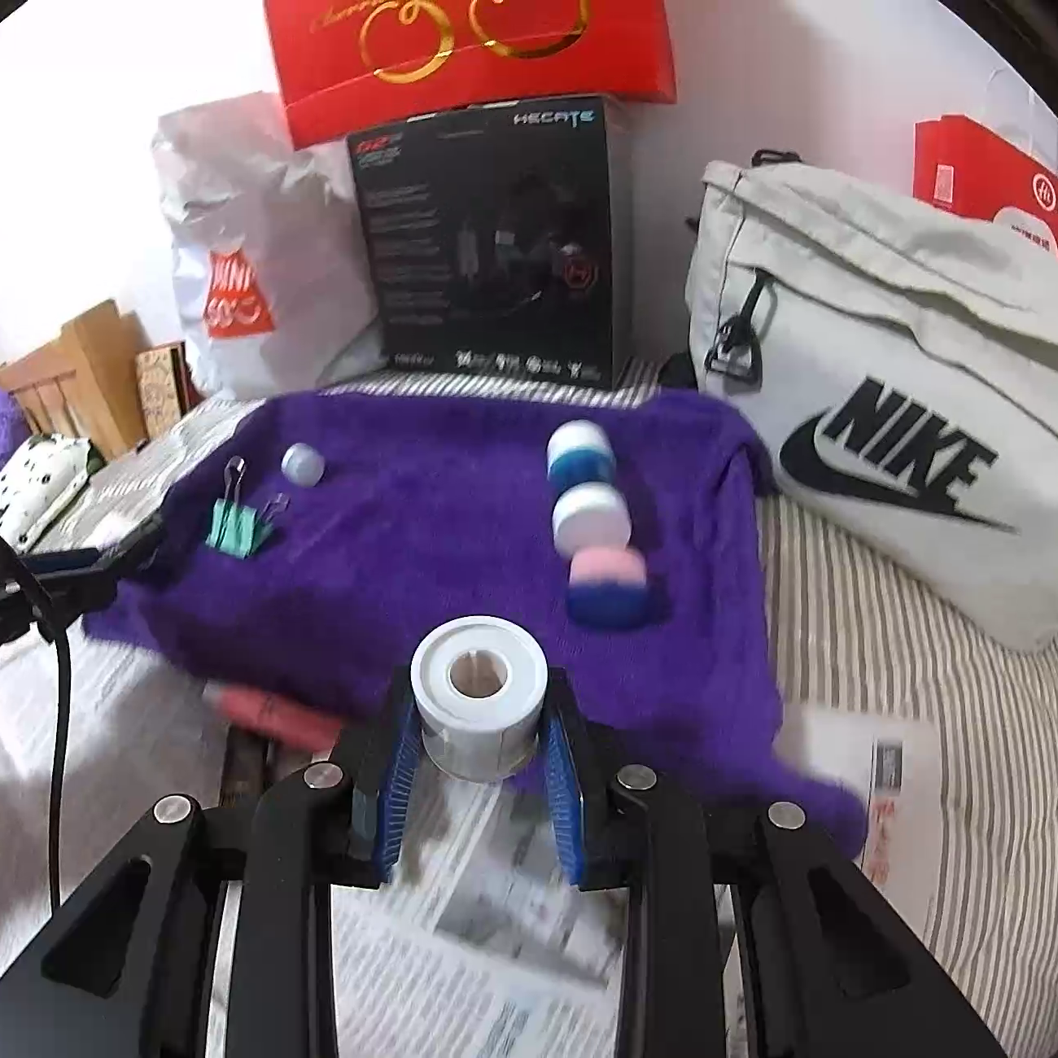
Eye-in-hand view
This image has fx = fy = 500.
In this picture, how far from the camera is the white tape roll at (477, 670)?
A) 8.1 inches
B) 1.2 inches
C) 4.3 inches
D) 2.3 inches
C)
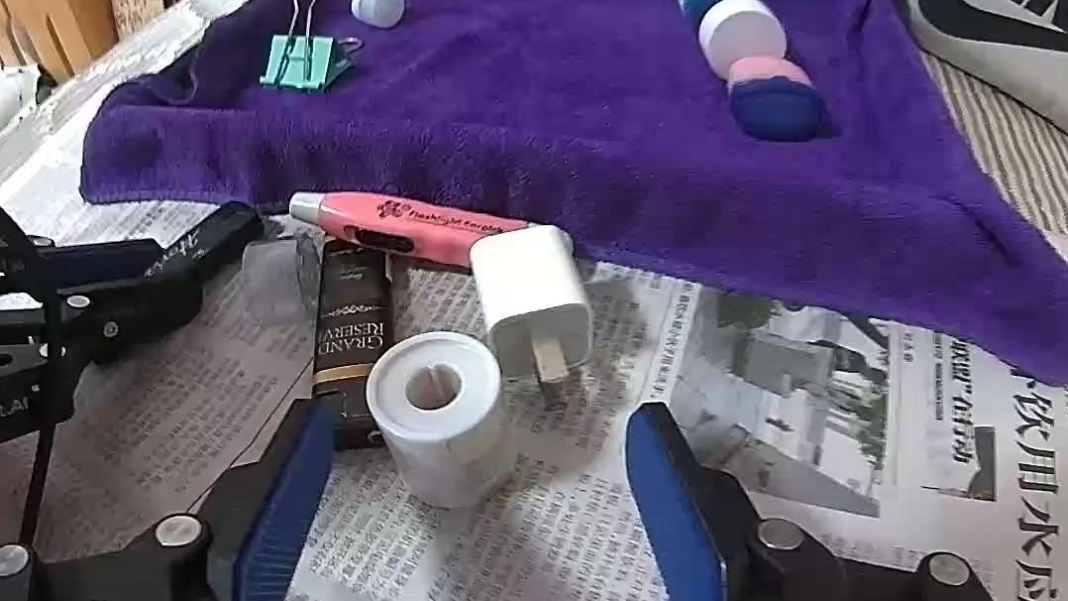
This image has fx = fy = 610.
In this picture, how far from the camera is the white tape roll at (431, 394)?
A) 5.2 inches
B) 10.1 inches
A)
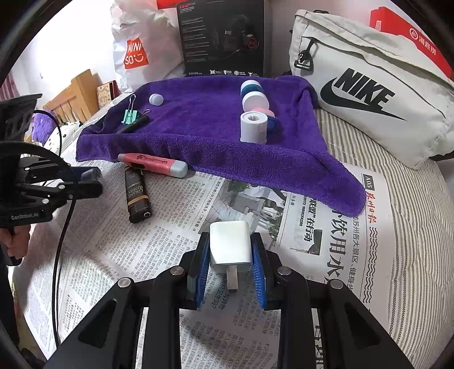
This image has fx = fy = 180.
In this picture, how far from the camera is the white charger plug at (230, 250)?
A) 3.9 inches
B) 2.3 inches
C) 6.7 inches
A)
